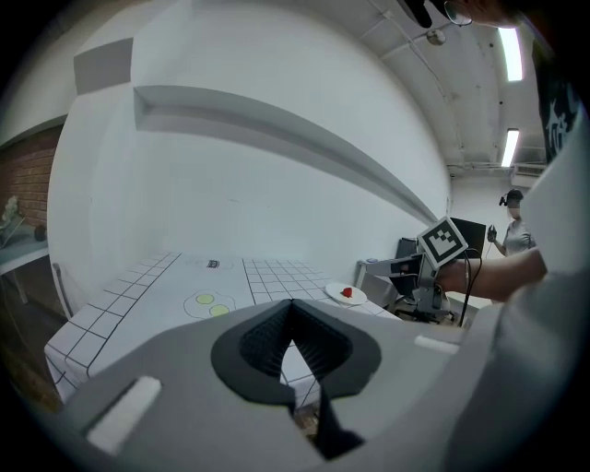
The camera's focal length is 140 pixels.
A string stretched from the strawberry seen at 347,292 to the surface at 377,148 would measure 953 millimetres.
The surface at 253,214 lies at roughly 668 millimetres from the camera.
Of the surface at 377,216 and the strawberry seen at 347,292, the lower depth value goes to the strawberry seen at 347,292.
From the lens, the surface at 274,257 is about 753 millimetres away.
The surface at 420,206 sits 1489 millimetres from the camera.
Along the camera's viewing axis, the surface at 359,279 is 1073 millimetres out.
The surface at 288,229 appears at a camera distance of 760 millimetres.
